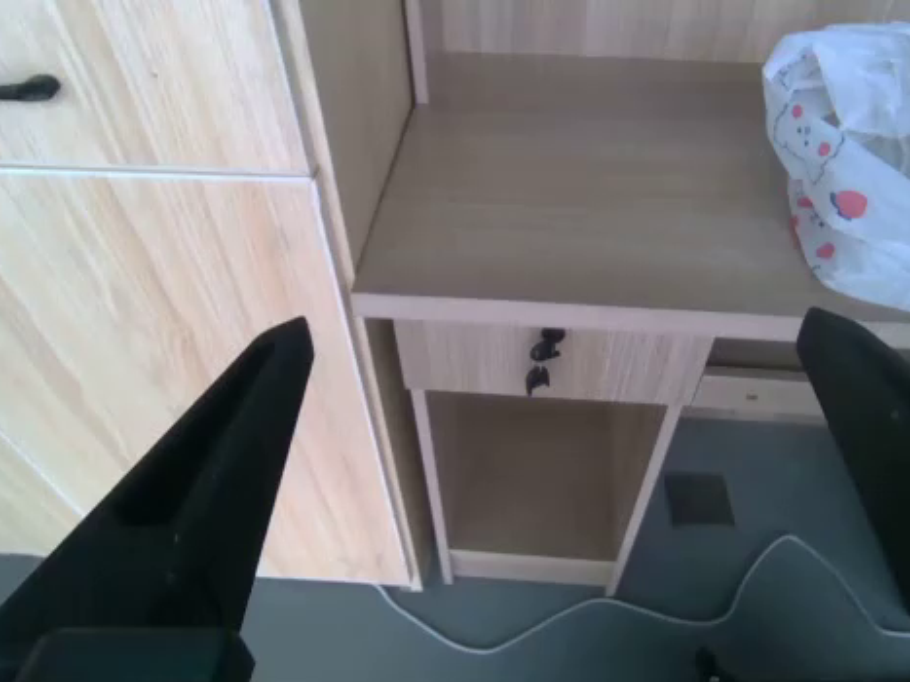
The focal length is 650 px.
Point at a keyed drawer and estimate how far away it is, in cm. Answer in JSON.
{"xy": [616, 367], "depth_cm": 59.8}
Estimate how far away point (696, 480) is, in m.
1.14
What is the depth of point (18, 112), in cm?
42.3
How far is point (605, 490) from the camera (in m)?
1.01
